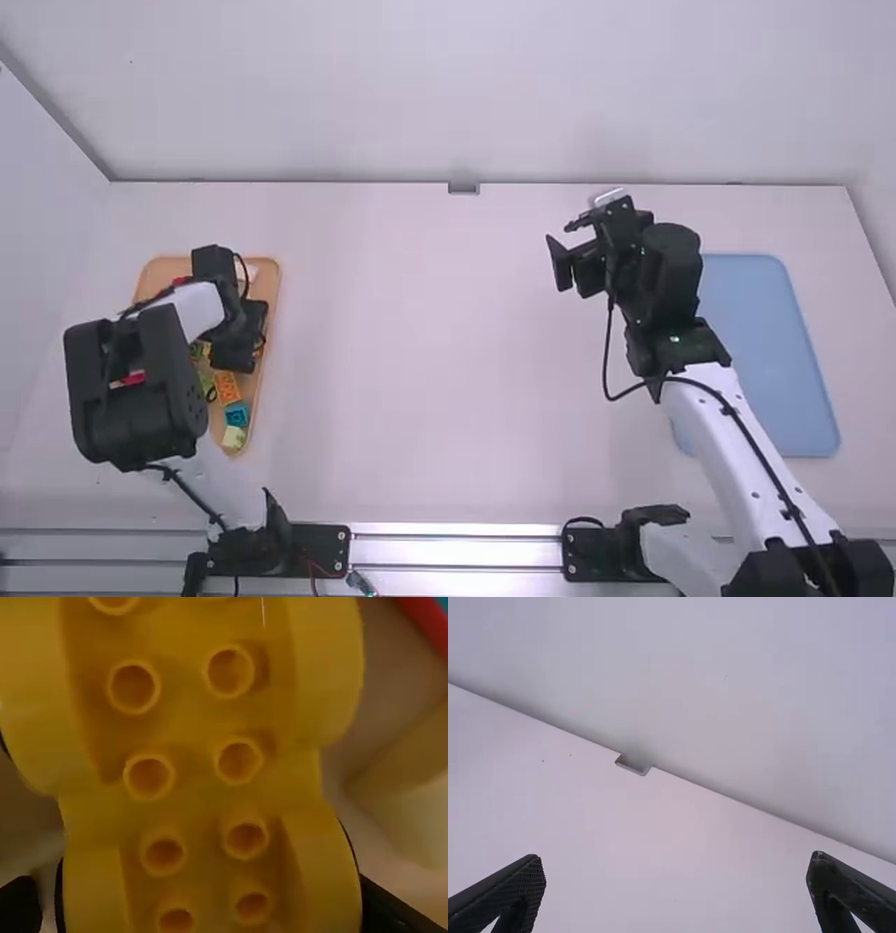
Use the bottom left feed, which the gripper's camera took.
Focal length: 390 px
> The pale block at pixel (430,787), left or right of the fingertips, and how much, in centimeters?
5.5 cm to the right
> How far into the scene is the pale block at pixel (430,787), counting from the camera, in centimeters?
about 8.6 cm
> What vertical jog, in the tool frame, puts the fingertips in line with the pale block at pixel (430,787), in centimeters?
2.8 cm up
